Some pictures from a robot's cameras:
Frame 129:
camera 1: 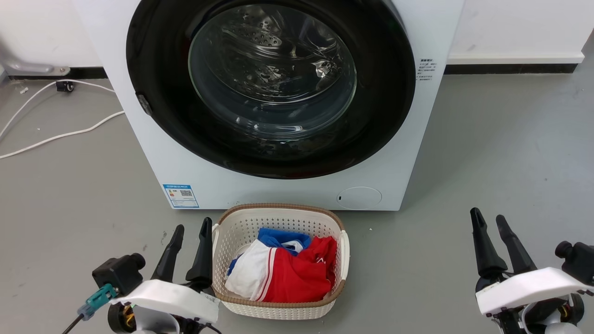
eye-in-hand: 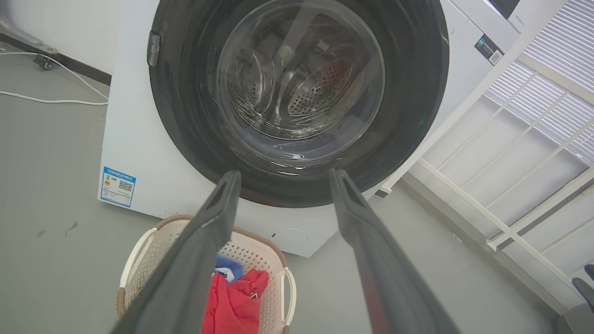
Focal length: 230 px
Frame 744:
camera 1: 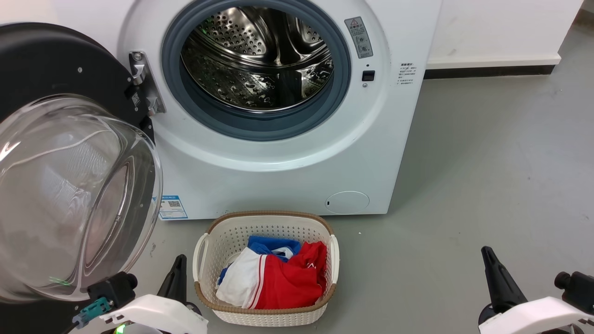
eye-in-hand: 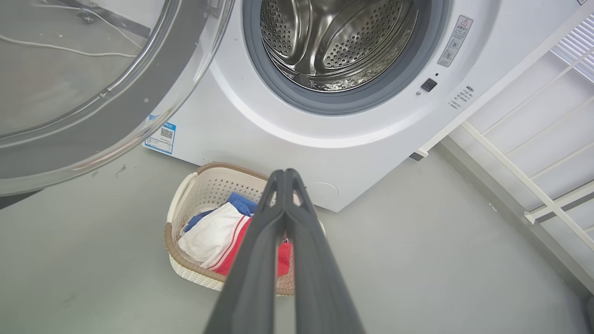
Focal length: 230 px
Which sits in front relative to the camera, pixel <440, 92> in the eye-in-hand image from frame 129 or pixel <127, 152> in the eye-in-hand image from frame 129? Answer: Pixel <440, 92> in the eye-in-hand image from frame 129 is in front.
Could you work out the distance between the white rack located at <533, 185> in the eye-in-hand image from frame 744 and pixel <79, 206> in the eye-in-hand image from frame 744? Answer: That's roughly 229.9 centimetres.
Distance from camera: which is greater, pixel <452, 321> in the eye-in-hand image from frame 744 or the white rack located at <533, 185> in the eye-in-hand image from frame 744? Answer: The white rack located at <533, 185> in the eye-in-hand image from frame 744, it's more distant.
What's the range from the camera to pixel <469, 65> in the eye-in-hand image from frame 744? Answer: The camera is 39.9 centimetres from pixel <469, 65> in the eye-in-hand image from frame 744.
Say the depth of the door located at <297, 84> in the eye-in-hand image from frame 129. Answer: 44.9 centimetres.
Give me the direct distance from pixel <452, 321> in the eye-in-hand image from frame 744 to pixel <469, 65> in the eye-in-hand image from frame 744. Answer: Looks like 79.7 centimetres.
